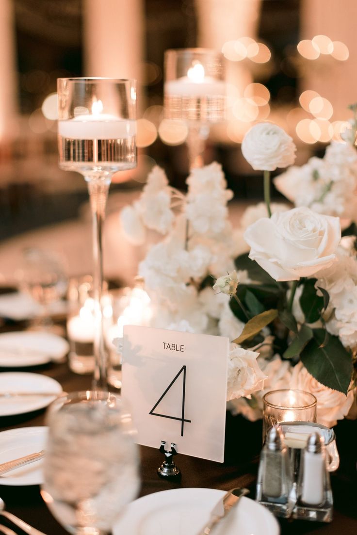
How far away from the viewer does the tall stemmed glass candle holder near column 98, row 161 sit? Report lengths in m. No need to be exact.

roughly 1.21 m

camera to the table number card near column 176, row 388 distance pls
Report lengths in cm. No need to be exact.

roughly 110 cm

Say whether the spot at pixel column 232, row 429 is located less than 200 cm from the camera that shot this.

yes

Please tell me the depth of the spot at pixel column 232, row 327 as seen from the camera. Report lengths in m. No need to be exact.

roughly 1.22 m

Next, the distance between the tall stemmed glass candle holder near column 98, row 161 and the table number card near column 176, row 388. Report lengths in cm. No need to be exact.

roughly 31 cm

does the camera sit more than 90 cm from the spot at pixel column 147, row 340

yes

